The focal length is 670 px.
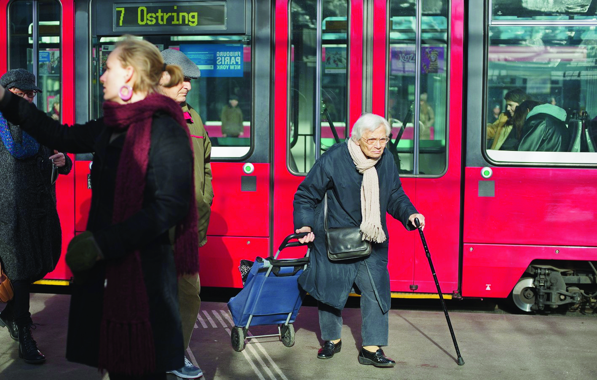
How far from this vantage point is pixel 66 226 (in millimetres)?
6000

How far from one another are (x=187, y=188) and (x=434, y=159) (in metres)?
3.54

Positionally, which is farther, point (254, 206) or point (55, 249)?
point (254, 206)

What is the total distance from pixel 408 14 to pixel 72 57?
2.94m

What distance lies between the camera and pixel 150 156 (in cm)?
238

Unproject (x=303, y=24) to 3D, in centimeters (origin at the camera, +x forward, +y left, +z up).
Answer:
(563, -4, 139)

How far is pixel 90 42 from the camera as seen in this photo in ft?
19.3

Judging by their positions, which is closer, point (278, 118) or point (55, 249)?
point (55, 249)

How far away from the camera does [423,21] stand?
552cm

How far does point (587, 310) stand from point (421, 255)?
1.71 m

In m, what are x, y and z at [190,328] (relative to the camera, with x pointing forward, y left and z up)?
(4.09, 0.66, -0.85)

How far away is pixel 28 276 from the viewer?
14.3ft

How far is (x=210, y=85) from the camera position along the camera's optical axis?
574cm

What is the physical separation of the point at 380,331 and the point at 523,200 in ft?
5.97

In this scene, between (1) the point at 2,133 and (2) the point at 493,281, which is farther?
(2) the point at 493,281

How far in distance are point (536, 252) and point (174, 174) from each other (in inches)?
155

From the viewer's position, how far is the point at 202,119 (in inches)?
228

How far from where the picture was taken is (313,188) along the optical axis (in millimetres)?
4496

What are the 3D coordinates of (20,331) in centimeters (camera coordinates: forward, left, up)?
(437, 181, -92)

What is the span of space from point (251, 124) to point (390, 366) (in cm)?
237

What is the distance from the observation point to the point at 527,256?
5453mm
